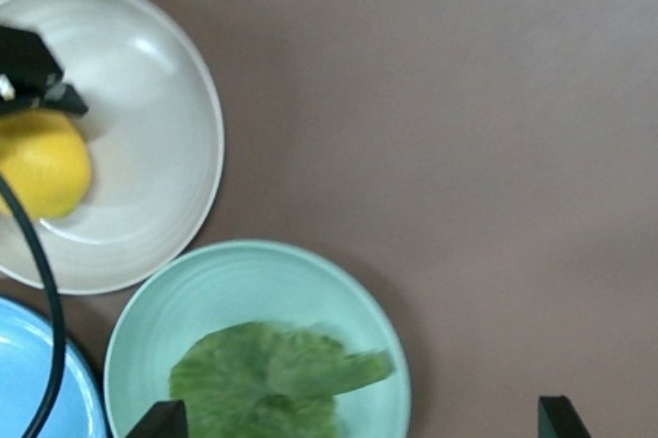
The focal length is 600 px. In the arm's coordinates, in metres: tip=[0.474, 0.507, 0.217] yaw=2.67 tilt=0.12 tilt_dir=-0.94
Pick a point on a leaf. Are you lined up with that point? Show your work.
Leaf: pixel (257, 386)
Going straight down, the gripper lands at: (419, 259)
Error right in the image ≈ -0.102 m
Error up in the image ≈ -0.078 m
Image right, in the arm's axes = (cos(yaw), sin(yaw)) = (cos(2.67), sin(2.67)) = (-0.891, 0.454)
Image up, in the arm's axes = (-sin(yaw), cos(yaw)) = (-0.454, -0.891)
Move = error right × image right + error up × image up = -0.102 × (-0.891, 0.454) + (-0.078) × (-0.454, -0.891) = (0.126, 0.023) m
Goal = tip + move = (0.474, 0.507) + (0.126, 0.023) = (0.600, 0.530) m
Distance to move = √(0.126² + 0.023²) = 0.128 m
Lined up (within 0.02 m)? 0.128 ≥ 0.02, so no
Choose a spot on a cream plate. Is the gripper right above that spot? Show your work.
Cream plate: pixel (151, 125)
Going straight down, the gripper lands at: (419, 259)
Error right in the image ≈ -0.171 m
Error up in the image ≈ 0.088 m
Image right, in the arm's axes = (cos(yaw), sin(yaw)) = (cos(2.67), sin(2.67)) = (-0.891, 0.454)
Image up, in the arm's axes = (-sin(yaw), cos(yaw)) = (-0.454, -0.891)
Move = error right × image right + error up × image up = -0.171 × (-0.891, 0.454) + 0.088 × (-0.454, -0.891) = (0.112, -0.156) m
Goal = tip + move = (0.474, 0.507) + (0.112, -0.156) = (0.586, 0.351) m
Distance to move = √(0.112² + (-0.156)²) = 0.192 m
Lined up (within 0.02 m)? 0.192 ≥ 0.02, so no
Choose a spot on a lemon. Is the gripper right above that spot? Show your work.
Lemon: pixel (36, 148)
Going straight down, the gripper lands at: (419, 259)
Error right in the image ≈ -0.212 m
Error up in the image ≈ 0.074 m
Image right, in the arm's axes = (cos(yaw), sin(yaw)) = (cos(2.67), sin(2.67)) = (-0.891, 0.454)
Image up, in the arm's axes = (-sin(yaw), cos(yaw)) = (-0.454, -0.891)
Move = error right × image right + error up × image up = -0.212 × (-0.891, 0.454) + 0.074 × (-0.454, -0.891) = (0.155, -0.162) m
Goal = tip + move = (0.474, 0.507) + (0.155, -0.162) = (0.629, 0.345) m
Distance to move = √(0.155² + (-0.162)²) = 0.224 m
Lined up (within 0.02 m)? 0.224 ≥ 0.02, so no
